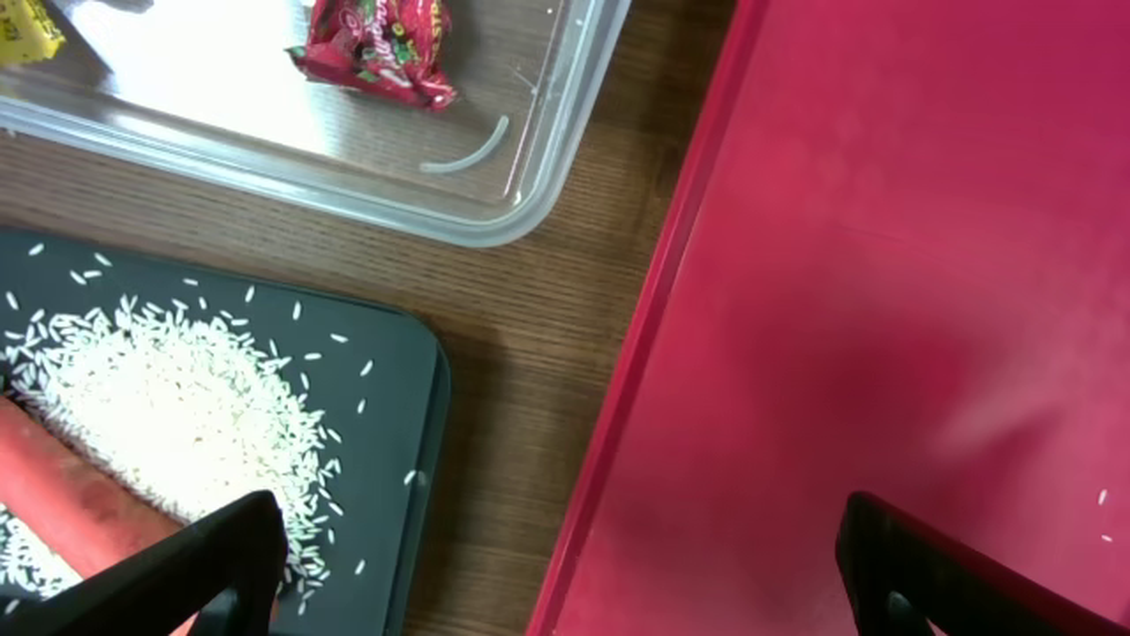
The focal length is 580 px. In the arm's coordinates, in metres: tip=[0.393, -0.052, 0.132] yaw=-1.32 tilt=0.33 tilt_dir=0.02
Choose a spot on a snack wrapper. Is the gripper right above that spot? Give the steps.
Snack wrapper: at (32, 41)
Where the gripper would land: (536, 356)
Error right in the picture ≈ -0.169 m
Error up in the picture ≈ 0.113 m
Picture right, in the arm's axes = (cos(yaw), sin(yaw)) = (cos(-1.32), sin(-1.32)) = (0.248, -0.969)
Picture up, in the arm's axes = (-sin(yaw), cos(yaw)) = (0.969, 0.248)
Move = error right × picture right + error up × picture up = -0.169 × (0.248, -0.969) + 0.113 × (0.969, 0.248) = (0.068, 0.192) m
Goal = tip + move = (0.393, -0.052) + (0.068, 0.192) = (0.461, 0.140) m
Length of the move = √(0.068² + 0.192²) = 0.204 m
Lined up (within 0.02 m)? 0.204 ≥ 0.02, so no
